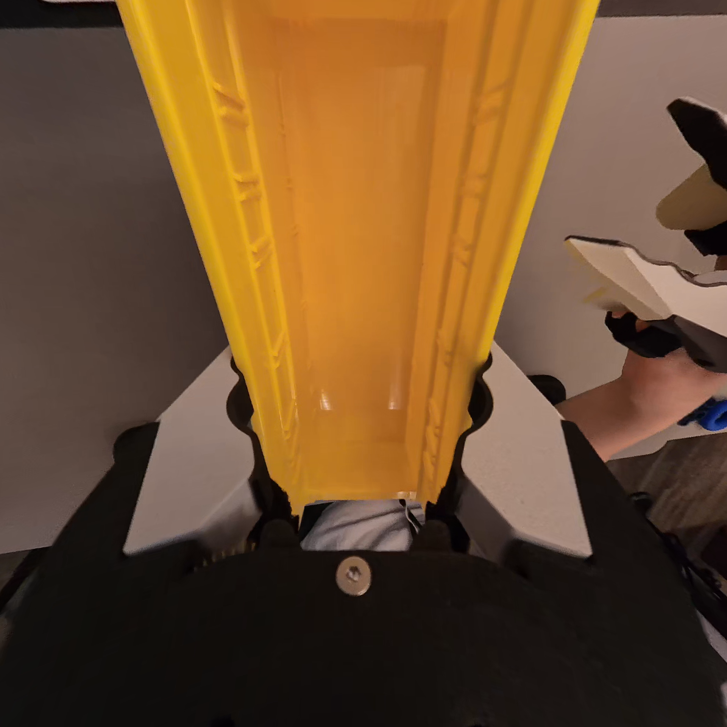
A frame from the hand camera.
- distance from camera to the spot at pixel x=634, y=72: 11.2 inches
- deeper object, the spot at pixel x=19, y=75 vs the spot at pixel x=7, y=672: The spot at pixel x=19, y=75
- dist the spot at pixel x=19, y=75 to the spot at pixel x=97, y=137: 2.2 inches
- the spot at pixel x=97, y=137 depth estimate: 10.1 inches
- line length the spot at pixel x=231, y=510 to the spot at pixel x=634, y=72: 18.4 inches
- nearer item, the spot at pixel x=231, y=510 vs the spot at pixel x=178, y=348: The spot at pixel x=231, y=510
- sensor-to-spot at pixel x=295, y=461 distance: 7.5 inches
